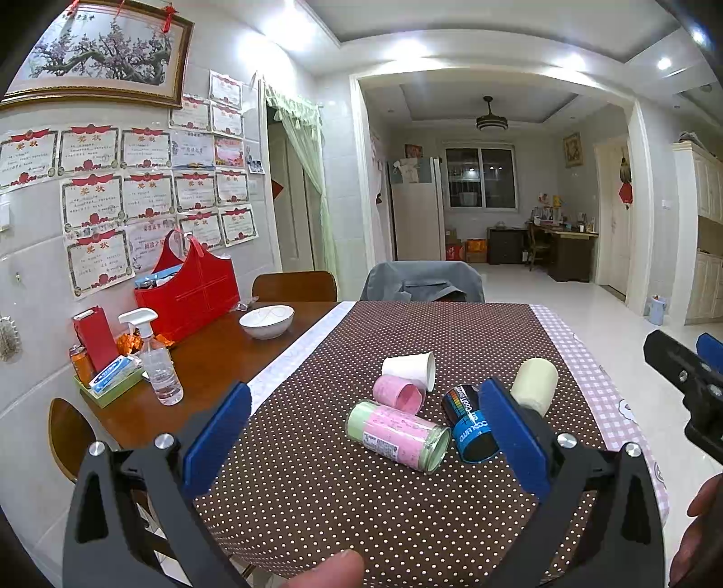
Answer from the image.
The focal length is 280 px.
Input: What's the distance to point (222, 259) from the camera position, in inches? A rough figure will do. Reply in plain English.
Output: The camera sees point (222, 259) at a depth of 38 in.
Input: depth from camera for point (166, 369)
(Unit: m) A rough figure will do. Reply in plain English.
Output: The distance from the camera to point (166, 369) is 0.46 m.
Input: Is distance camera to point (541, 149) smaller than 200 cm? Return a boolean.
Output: False
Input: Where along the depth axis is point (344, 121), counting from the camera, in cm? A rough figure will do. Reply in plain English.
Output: The z-distance from the camera to point (344, 121) is 215 cm.
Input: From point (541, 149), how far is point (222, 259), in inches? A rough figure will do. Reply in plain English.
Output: As the crow flies, point (541, 149) to point (222, 259) is 202 in.
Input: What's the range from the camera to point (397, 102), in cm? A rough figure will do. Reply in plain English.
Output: Point (397, 102) is at a depth of 295 cm.
